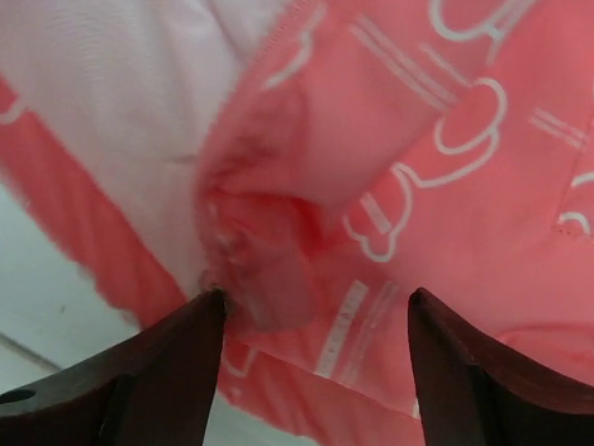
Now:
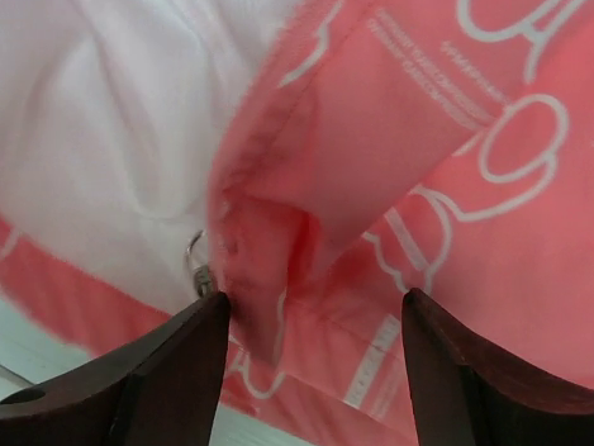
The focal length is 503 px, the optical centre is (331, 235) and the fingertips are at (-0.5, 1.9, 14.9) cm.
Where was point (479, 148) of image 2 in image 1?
[435, 126]
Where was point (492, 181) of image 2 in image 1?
[446, 153]
